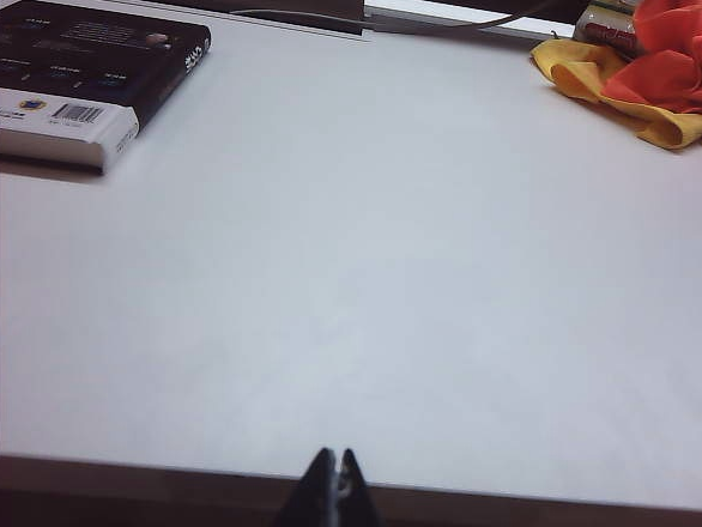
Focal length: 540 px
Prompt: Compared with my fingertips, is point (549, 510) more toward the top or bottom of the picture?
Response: Bottom.

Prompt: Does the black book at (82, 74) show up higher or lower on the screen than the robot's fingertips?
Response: Higher.

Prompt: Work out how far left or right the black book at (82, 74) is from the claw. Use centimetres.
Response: 22.3 cm to the left.

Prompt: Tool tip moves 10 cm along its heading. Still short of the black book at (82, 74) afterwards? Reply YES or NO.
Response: YES.

